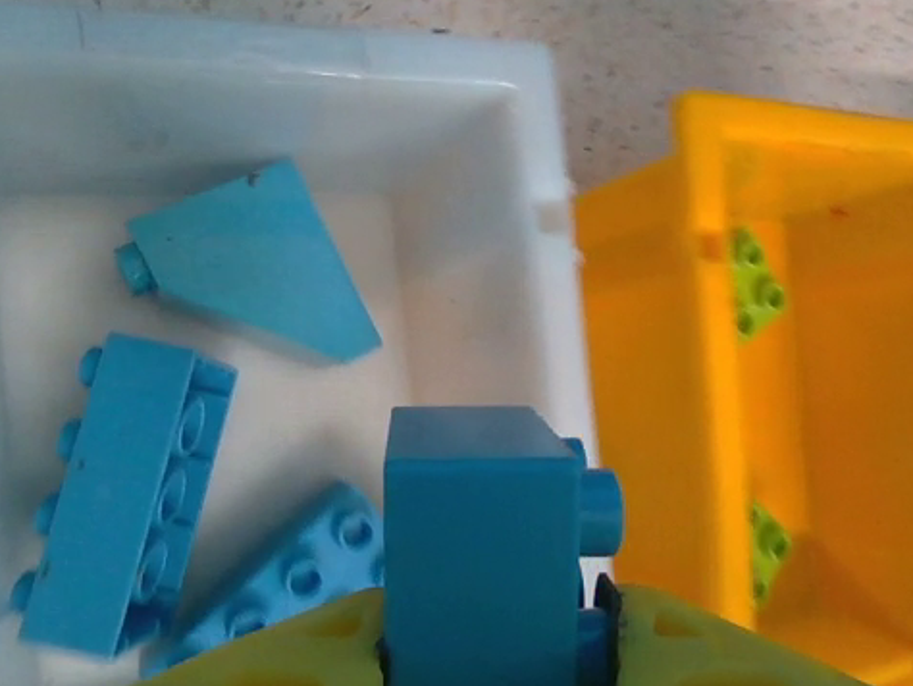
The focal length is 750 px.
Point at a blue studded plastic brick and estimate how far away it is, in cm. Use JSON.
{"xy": [99, 596], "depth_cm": 14.8}
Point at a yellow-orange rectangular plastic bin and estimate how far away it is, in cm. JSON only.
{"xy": [873, 422], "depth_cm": 24.6}
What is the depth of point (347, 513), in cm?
18.0
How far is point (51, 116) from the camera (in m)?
0.129
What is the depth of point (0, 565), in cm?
14.9
